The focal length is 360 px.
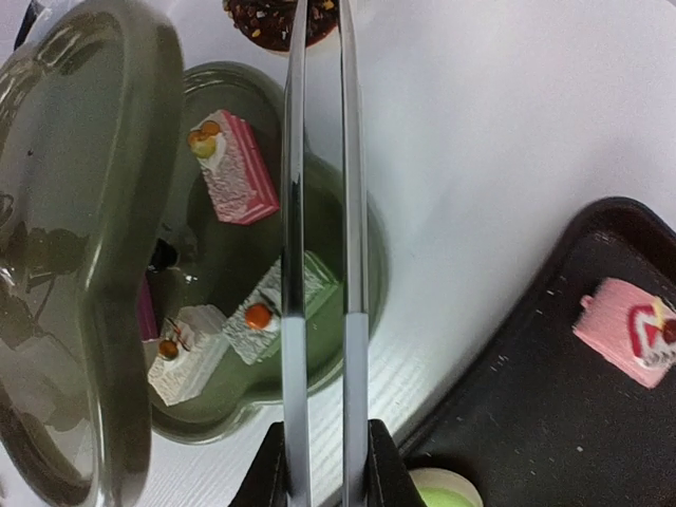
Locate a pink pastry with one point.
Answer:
[239,167]

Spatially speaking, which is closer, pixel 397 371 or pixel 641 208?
pixel 641 208

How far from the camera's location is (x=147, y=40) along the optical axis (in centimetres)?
8.2

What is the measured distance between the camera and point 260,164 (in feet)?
0.700

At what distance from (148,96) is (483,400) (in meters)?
0.212

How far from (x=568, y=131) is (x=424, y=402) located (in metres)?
0.182

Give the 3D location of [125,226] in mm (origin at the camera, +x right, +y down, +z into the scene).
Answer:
(-52, -7, 81)

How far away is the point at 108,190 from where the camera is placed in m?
0.078

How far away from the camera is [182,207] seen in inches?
9.75

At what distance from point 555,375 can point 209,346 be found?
8.05 inches

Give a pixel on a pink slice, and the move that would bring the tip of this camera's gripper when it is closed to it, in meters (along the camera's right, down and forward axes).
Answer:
(623,331), offset (0.133, -0.017, 0.031)

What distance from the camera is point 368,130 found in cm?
21.1

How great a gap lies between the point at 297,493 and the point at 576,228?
168 mm

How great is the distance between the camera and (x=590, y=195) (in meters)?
0.169

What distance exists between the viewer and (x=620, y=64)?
15.9 centimetres

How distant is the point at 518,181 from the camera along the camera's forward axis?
7.21 inches

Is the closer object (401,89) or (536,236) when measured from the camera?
(536,236)

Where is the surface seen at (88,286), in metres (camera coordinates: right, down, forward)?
(-0.062, 0.008, 0.078)

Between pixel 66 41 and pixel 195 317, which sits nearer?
pixel 66 41
